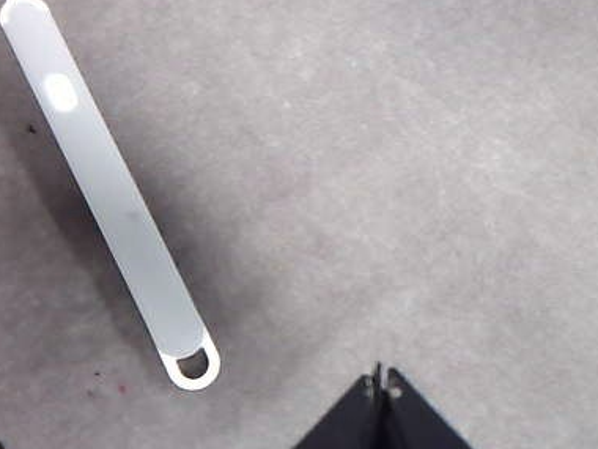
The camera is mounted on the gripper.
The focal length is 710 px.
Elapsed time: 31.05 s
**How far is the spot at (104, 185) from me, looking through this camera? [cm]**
28.8

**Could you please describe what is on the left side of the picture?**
A long, pale grey handle with a white-rimmed hole at its end

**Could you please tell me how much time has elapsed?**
31.05 s

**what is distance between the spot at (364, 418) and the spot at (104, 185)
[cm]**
20.5

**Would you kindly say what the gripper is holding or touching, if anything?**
Nothing

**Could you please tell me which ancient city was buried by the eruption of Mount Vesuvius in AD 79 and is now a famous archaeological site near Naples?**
Pompeii

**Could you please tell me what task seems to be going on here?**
The gripper seems to be positioned to pick up a long, pale grey handled item from a grey surface.

